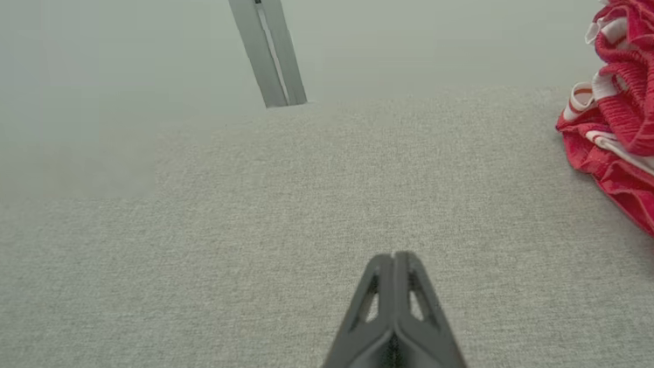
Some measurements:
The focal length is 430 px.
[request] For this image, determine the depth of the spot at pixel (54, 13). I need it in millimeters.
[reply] Around 767 millimeters.
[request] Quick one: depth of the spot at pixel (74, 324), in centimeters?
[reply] Around 24.9 centimeters.
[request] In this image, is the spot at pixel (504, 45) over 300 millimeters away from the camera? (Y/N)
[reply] Y.
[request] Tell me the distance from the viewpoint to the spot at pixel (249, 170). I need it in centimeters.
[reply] Around 34.8 centimeters.
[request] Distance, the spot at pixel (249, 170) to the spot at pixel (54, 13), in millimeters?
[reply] Around 623 millimeters.
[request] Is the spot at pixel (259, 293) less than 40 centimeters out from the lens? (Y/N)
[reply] Y.
